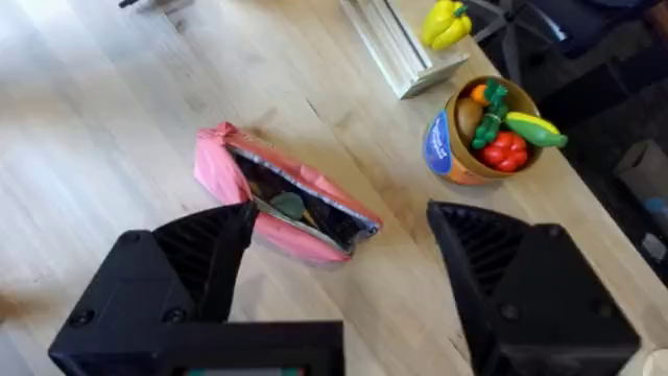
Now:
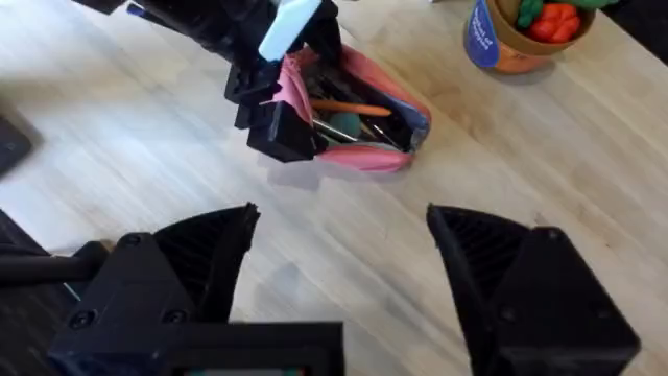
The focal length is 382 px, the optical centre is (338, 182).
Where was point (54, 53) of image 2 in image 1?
out of view
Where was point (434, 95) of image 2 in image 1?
[384, 189]
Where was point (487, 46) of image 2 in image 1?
[442, 156]
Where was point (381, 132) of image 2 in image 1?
[322, 222]
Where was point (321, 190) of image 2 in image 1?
[249, 269]
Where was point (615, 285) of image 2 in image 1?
out of view
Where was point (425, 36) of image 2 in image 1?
[387, 130]
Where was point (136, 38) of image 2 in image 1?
[90, 71]
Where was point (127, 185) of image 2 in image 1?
[34, 226]
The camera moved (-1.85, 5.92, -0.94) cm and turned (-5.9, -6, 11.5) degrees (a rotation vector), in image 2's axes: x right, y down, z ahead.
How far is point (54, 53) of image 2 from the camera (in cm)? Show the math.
Same point in image 1: out of view, so can't triangulate
Depth ~ 46.7 cm
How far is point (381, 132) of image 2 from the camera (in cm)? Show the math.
Same point in image 1: (322, 222)
Lens distortion: small
Without the rotation = (322, 222) rotated by (5.9, 6, -11.5) degrees = (366, 181)
Disparity in y = 181 - 132 = 49 px
Pixels from centre = 181 - 182 = -1 px
Depth = (focal length * move down - pixels from centre * move ahead) / disparity = (382 * 5.92 - (-1) * (-0.94)) / 49 = (2261.44 - 0.94) / 49 = 2260.5 / 49 = 46.1 cm
